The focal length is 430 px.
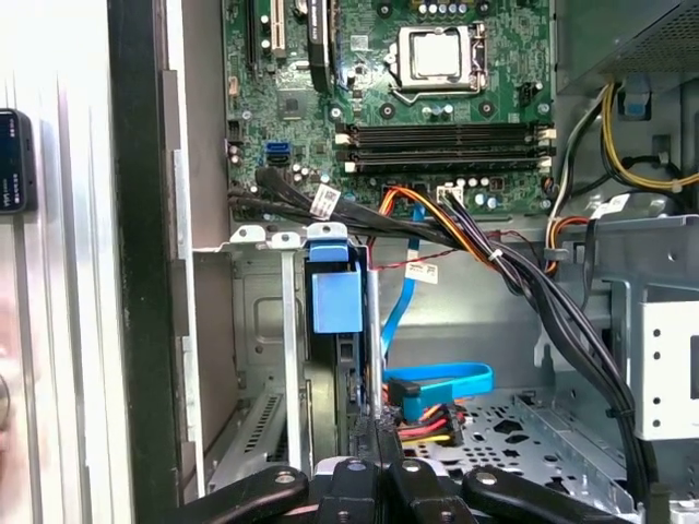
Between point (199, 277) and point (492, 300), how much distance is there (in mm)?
225

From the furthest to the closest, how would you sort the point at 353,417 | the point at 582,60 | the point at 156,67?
the point at 582,60, the point at 353,417, the point at 156,67

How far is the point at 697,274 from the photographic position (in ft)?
0.642

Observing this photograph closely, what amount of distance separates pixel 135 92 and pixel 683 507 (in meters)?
0.291

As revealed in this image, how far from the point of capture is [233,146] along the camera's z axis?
1.027 ft

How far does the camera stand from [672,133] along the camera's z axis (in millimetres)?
335

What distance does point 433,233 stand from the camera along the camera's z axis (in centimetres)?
27.3

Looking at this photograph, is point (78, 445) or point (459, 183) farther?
point (78, 445)

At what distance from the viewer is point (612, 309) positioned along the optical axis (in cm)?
33.0

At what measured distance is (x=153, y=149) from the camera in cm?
16.7

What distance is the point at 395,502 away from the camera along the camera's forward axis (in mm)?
102

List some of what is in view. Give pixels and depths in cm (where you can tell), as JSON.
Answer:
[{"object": "disk", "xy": [332, 301], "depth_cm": 18.8}, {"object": "flat blue data cable", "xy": [443, 383]}]

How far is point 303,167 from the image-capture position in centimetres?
32.0

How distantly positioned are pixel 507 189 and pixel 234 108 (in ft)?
0.697

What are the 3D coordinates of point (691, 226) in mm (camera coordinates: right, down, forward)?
(159, -19, 198)

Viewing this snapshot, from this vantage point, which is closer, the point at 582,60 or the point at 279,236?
the point at 279,236

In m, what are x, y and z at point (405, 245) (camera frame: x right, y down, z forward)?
(0.038, -0.015, 0.290)

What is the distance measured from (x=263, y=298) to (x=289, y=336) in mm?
156
